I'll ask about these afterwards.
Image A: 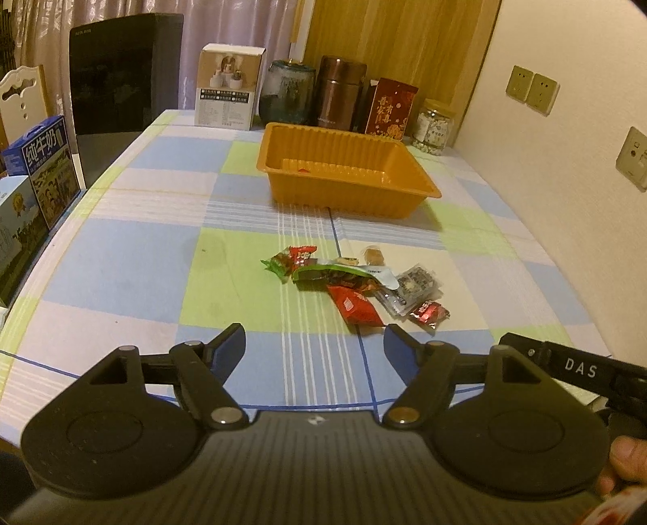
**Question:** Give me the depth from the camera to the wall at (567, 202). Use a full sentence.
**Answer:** The estimated depth of the wall at (567, 202) from the camera is 45 cm.

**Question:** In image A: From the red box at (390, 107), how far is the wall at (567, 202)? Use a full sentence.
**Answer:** The estimated distance from the wall at (567, 202) to the red box at (390, 107) is 47 cm.

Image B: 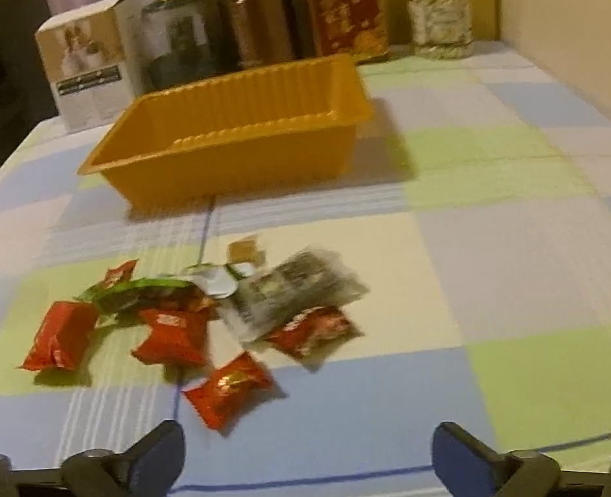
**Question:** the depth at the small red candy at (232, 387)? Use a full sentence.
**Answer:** The small red candy at (232, 387) has a depth from the camera of 25 cm.

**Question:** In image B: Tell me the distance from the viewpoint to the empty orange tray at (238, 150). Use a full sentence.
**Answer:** The distance between the lens and the empty orange tray at (238, 150) is 41 cm.

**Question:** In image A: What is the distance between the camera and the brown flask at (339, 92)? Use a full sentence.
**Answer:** The brown flask at (339, 92) is at a depth of 62 cm.

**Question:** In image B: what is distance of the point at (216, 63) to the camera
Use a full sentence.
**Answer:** Along the camera's viewing axis, the point at (216, 63) is 70 cm out.

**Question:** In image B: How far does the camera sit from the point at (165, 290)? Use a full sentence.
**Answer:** The depth of the point at (165, 290) is 31 cm.

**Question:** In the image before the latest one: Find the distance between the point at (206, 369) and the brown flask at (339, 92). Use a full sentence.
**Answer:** A straight line from the point at (206, 369) to the brown flask at (339, 92) would be 69 cm long.

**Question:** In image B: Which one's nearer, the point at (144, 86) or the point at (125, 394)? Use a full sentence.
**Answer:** Looking at the point at (144, 86) and the point at (125, 394), the camera sits closer to the point at (125, 394).

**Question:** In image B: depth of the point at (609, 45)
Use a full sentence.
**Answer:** Judging by eye, the point at (609, 45) is 46 cm from the camera.

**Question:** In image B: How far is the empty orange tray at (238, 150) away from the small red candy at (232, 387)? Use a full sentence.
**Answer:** The segment joining the empty orange tray at (238, 150) and the small red candy at (232, 387) has a length of 23 cm.

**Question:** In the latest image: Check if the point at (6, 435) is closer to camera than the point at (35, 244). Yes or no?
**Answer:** yes

